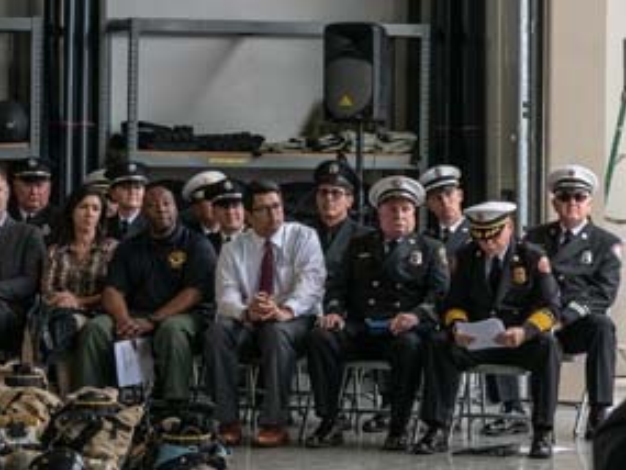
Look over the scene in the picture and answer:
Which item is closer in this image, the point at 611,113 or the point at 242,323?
the point at 242,323

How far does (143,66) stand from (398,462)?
509 centimetres

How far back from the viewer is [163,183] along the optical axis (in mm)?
12805

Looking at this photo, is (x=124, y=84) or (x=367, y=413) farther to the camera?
(x=124, y=84)

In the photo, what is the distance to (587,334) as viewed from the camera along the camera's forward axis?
441 inches

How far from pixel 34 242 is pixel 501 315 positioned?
2.92m

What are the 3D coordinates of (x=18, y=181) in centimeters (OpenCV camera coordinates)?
(-177, -32, 1324)

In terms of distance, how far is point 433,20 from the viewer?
1496cm

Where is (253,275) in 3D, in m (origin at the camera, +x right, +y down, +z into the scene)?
(-0.32, 0.22, 11.86)

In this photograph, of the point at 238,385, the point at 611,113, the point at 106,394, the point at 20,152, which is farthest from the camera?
the point at 611,113

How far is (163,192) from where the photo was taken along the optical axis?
12126mm

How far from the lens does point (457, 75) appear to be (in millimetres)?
14806

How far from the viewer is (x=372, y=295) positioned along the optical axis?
1161cm

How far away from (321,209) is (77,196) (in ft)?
4.56

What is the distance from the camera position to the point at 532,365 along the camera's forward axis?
35.8 feet

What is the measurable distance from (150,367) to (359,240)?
4.35 feet

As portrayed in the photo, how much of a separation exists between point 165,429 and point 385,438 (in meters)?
2.49

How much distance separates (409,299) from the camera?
11.6 m

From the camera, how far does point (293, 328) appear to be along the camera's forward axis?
11.5 m

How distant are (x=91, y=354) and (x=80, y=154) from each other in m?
2.92

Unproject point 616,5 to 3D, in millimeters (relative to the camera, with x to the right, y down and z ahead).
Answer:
(2337, -1770, 17008)

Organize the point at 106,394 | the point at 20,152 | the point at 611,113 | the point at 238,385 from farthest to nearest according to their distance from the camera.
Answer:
1. the point at 611,113
2. the point at 20,152
3. the point at 238,385
4. the point at 106,394

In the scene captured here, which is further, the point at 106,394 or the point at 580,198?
the point at 580,198
